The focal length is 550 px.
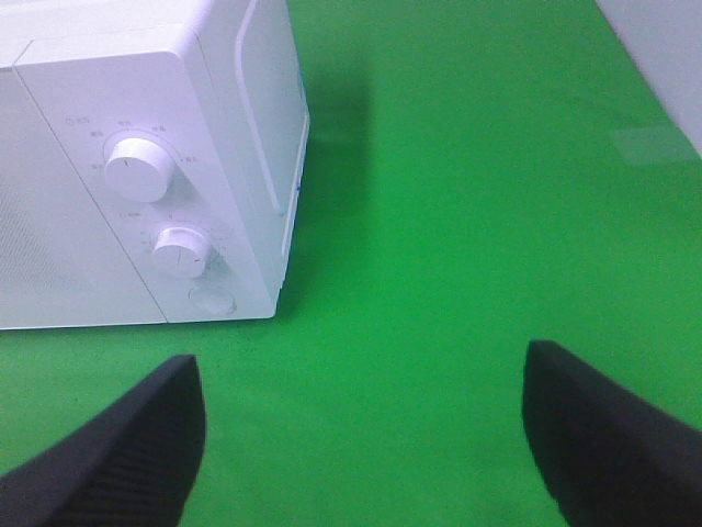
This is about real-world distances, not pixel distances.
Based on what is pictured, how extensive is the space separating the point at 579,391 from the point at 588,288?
398 mm

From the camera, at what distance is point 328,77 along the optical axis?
0.73 meters

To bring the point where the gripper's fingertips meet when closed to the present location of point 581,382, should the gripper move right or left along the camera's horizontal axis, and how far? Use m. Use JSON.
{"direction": "right", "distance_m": 0.044}

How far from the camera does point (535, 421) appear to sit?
115 millimetres

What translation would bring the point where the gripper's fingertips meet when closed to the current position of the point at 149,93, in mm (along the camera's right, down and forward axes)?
(-111, -113, 183)

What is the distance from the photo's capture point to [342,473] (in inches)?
14.55

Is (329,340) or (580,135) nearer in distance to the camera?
(329,340)

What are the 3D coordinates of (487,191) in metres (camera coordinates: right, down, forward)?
(0.139, -0.053, 0.560)

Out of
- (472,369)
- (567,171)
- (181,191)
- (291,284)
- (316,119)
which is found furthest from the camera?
(316,119)

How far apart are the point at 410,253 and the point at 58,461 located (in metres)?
0.45

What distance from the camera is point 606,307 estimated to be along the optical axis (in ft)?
1.49

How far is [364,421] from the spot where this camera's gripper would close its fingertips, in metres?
0.29

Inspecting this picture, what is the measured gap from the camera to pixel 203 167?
340 mm

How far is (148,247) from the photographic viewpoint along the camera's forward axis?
1.296 feet

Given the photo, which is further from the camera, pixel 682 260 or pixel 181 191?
pixel 682 260

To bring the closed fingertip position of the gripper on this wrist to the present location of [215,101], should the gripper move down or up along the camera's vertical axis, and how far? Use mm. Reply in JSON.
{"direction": "up", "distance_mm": 116}

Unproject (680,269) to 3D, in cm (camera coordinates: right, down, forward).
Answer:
(28.3, 2.3, 47.5)

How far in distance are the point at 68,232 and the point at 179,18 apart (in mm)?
179

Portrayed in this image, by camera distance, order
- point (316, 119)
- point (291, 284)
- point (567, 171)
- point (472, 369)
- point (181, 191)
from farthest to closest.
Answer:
point (316, 119)
point (567, 171)
point (291, 284)
point (472, 369)
point (181, 191)

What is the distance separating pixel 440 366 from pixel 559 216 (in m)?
0.21

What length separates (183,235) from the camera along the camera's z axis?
371 millimetres

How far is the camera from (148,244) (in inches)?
15.41

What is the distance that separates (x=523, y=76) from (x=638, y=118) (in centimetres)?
14.9

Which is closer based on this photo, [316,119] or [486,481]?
[486,481]

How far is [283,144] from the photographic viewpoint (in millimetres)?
509

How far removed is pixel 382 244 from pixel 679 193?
29.6cm

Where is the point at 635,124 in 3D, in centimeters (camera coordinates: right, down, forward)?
(31.8, -13.3, 62.0)
